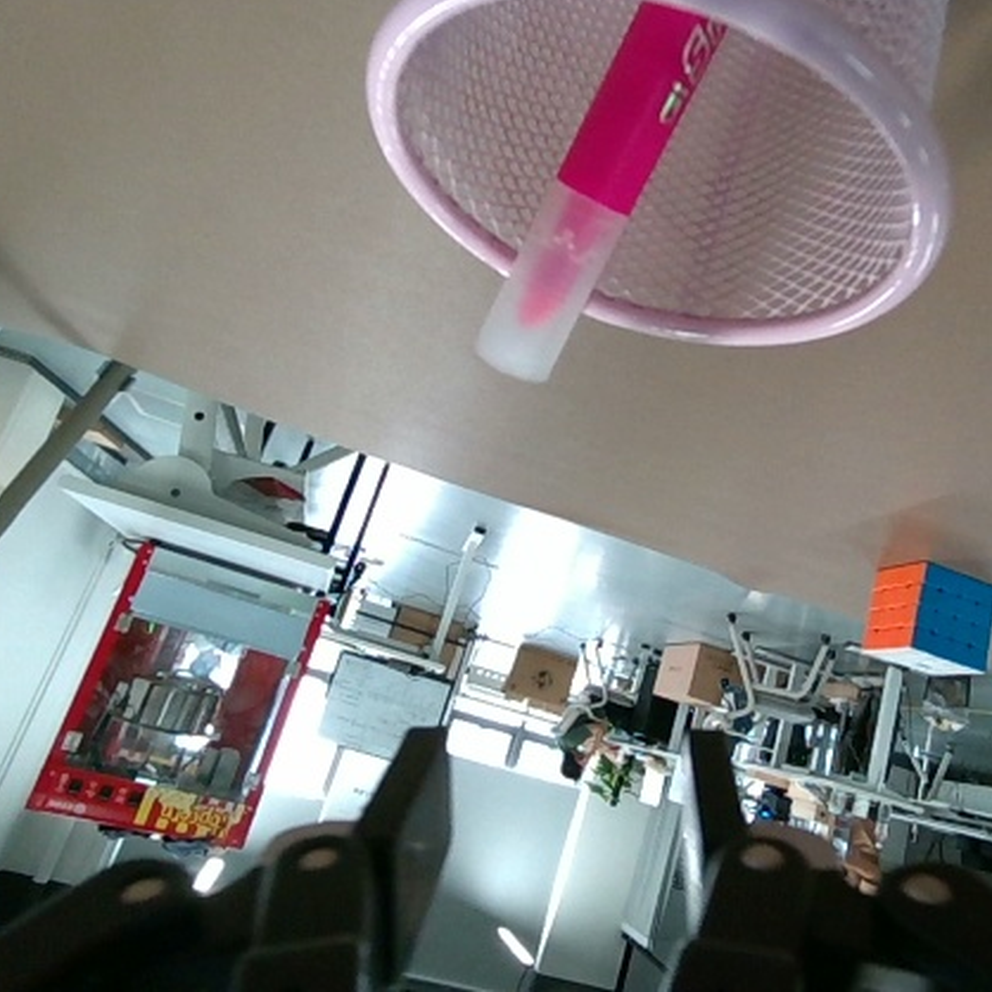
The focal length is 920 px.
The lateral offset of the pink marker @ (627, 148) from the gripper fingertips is 1.1 cm right.
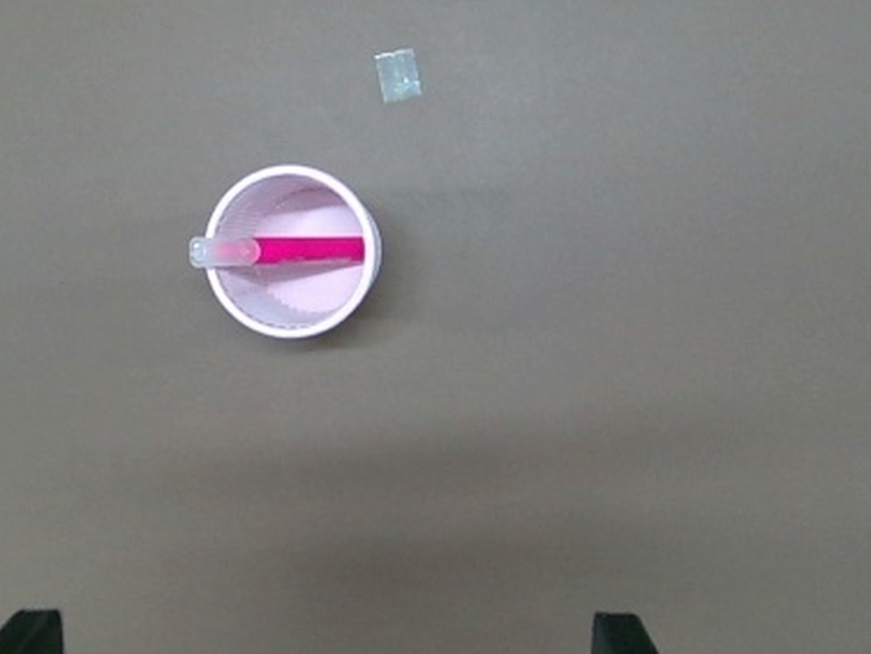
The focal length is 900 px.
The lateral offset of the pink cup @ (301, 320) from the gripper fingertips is 4.0 cm left.
